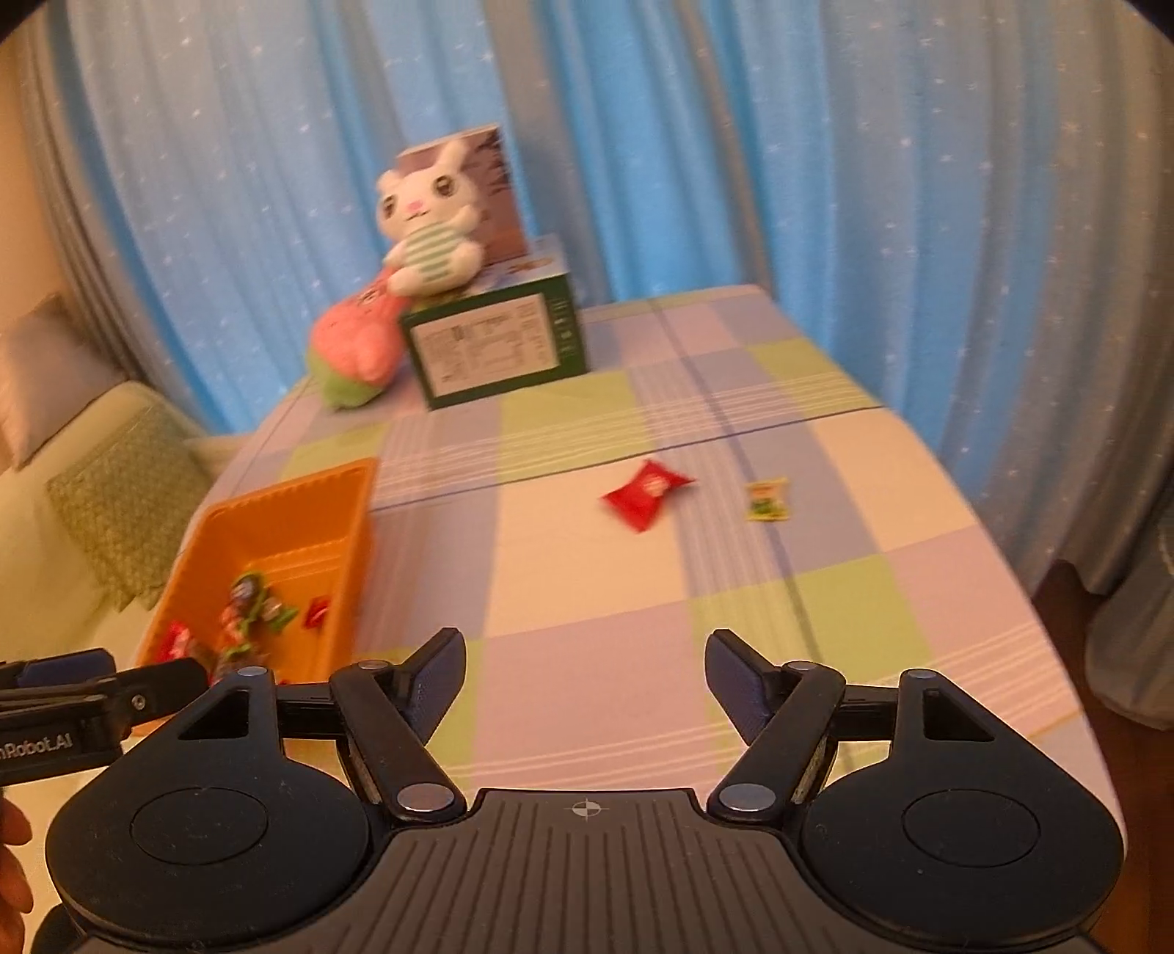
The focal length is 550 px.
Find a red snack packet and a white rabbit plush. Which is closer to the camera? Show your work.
Red snack packet: pixel (637, 501), depth ≈ 43.8 cm
White rabbit plush: pixel (430, 213), depth ≈ 54.5 cm
Comparison: 43.8 < 54.5
Closer: red snack packet
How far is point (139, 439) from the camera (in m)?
1.021
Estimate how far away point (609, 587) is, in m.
0.395
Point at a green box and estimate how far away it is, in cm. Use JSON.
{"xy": [507, 332], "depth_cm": 60.2}
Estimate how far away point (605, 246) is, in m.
0.828
